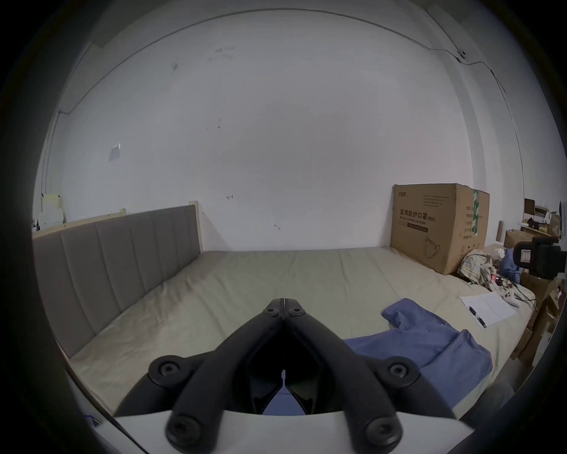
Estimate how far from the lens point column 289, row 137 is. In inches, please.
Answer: Around 42.2 in.
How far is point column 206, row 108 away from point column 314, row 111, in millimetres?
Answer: Around 838 mm.
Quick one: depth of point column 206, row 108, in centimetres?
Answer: Around 101.9 cm.
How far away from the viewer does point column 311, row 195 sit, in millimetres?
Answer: Around 1148 mm.
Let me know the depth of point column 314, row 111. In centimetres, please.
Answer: Around 102.4 cm.
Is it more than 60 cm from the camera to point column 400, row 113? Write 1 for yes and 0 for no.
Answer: 1
